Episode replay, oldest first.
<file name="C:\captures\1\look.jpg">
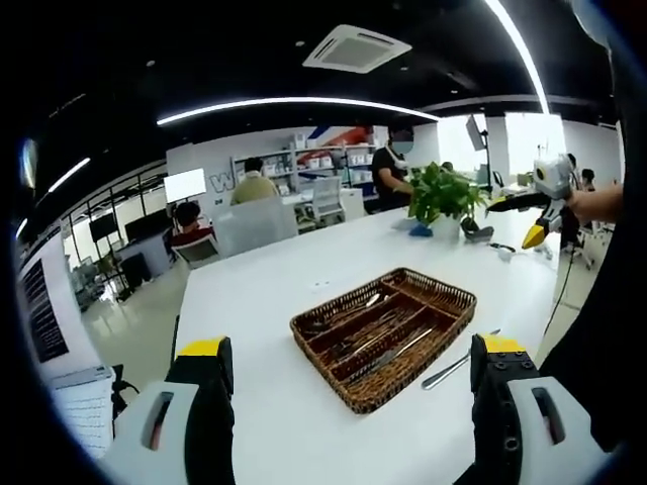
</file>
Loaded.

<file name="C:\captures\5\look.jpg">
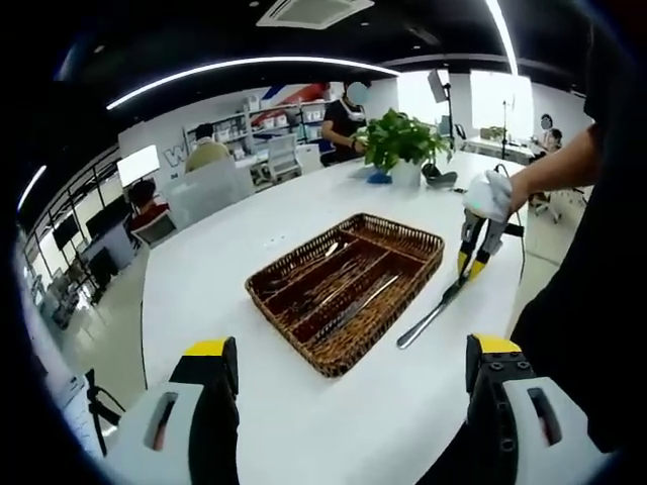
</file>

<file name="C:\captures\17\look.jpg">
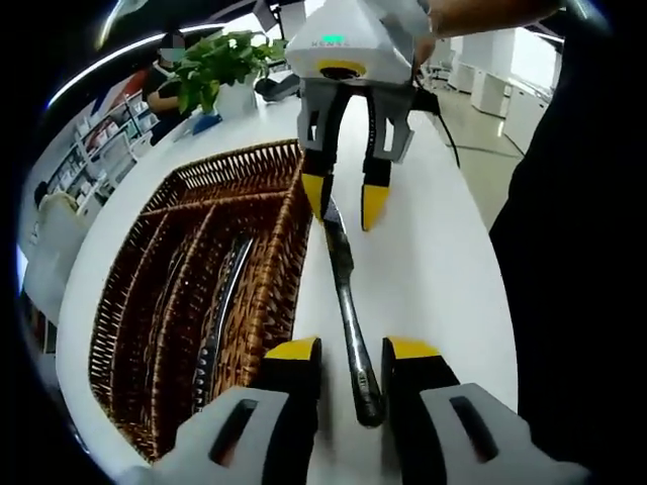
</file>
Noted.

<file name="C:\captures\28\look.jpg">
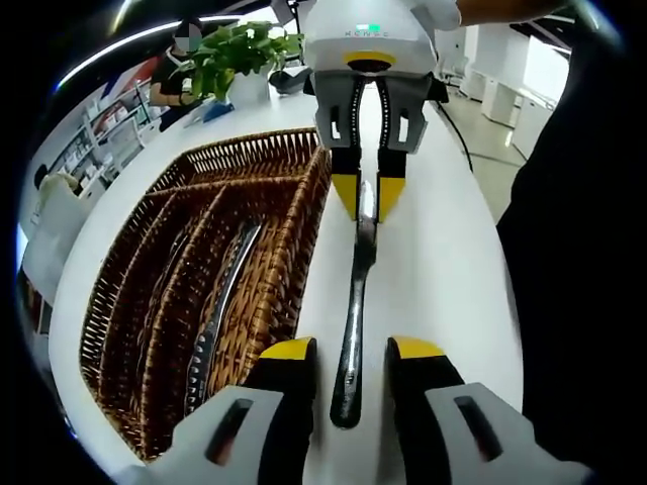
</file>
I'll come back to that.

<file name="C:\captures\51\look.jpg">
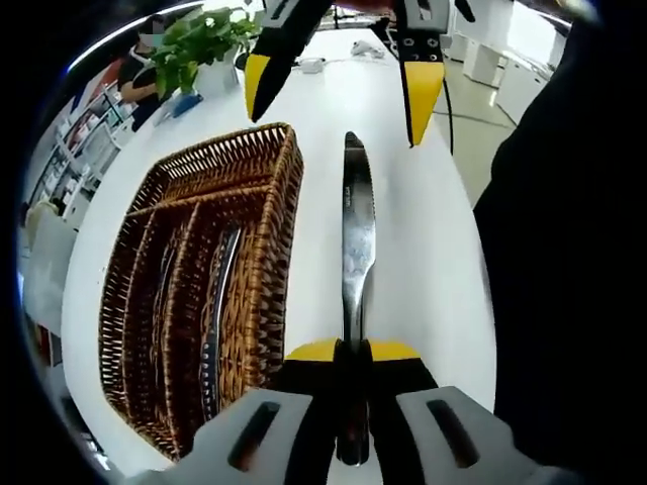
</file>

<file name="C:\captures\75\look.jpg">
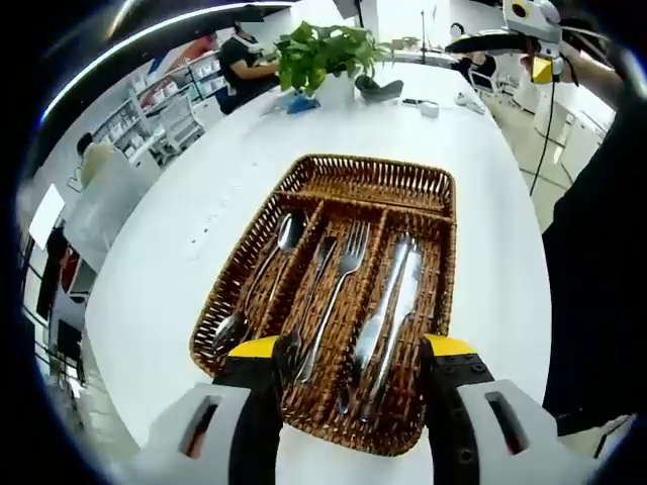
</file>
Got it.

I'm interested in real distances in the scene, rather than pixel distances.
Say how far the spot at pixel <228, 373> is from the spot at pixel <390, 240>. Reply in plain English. Somewhere around 0.8 ft.
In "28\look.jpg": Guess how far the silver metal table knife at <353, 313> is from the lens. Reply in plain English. Its depth is about 0.5 ft.
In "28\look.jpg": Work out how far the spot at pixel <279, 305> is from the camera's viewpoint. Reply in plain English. The camera is 0.4 ft from the spot at pixel <279, 305>.
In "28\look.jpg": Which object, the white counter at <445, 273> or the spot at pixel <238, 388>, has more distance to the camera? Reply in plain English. The white counter at <445, 273> is farther.
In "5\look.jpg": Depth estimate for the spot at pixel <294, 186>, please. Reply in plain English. Roughly 3.5 ft.
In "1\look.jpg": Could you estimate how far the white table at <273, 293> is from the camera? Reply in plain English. It's 2.1 ft away.
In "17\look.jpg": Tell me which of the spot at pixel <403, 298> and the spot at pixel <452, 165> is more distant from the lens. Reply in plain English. The farther one is the spot at pixel <452, 165>.
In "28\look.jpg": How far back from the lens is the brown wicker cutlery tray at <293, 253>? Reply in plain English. It's 0.5 ft away.
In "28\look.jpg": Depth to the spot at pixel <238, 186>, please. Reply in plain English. Estimated at 0.6 ft.
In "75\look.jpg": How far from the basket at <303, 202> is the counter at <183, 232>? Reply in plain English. Estimated: 1.0 ft.
